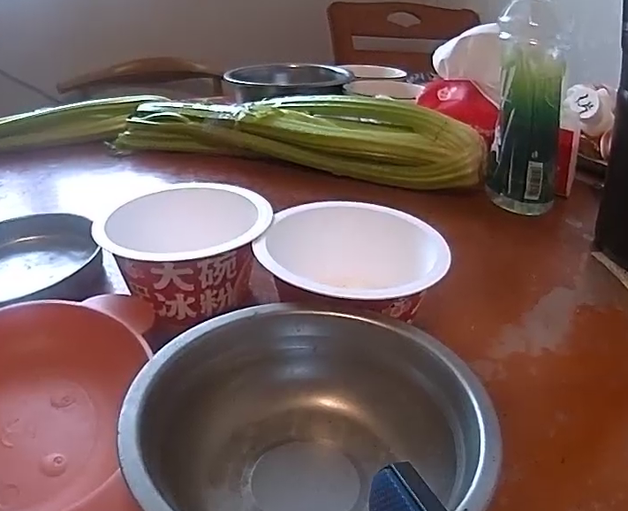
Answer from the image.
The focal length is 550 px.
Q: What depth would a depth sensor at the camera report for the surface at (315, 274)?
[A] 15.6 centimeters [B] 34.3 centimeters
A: [B]
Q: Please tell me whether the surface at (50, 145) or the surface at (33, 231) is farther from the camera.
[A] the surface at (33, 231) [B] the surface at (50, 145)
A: [B]
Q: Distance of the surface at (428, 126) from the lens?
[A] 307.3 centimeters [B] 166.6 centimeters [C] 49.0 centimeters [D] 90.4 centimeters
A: [C]
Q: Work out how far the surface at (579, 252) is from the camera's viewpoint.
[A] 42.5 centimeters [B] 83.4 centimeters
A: [A]
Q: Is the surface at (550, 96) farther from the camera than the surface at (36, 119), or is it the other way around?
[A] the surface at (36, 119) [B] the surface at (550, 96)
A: [A]
